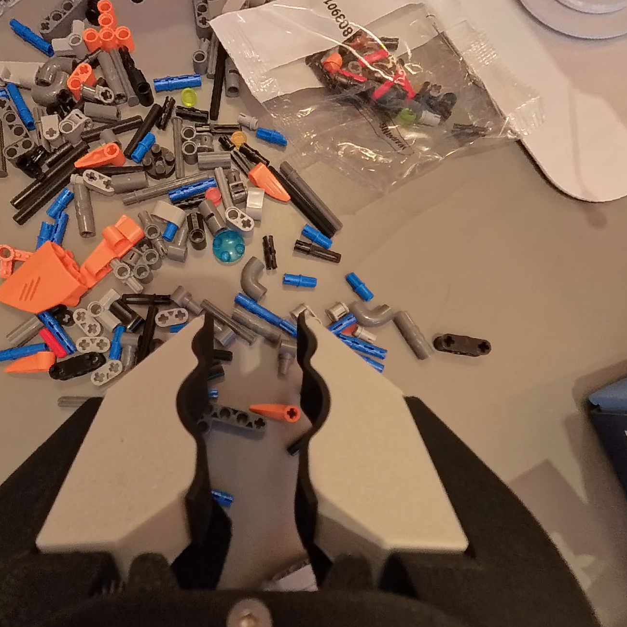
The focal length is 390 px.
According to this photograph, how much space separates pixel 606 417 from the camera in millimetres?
190

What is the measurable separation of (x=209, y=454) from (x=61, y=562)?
12.0 cm

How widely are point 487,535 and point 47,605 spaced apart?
0.07 meters

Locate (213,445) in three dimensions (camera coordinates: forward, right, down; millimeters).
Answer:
(168, -47, 61)

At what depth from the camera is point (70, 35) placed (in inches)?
7.61

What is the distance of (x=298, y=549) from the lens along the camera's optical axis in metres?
0.16

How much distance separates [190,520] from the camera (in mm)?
65

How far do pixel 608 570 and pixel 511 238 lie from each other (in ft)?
0.53

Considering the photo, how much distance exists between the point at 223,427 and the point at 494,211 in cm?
17.3

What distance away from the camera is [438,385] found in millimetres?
194

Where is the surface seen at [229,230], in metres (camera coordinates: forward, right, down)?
(0.191, -0.043, -0.039)

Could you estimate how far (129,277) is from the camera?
17.2cm

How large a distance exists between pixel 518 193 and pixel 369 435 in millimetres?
188

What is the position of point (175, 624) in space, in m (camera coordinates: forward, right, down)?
(0.043, -0.017, 0.039)

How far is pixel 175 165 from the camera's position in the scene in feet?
0.63

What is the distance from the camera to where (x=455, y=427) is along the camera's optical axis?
0.19 meters

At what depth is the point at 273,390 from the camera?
0.18m
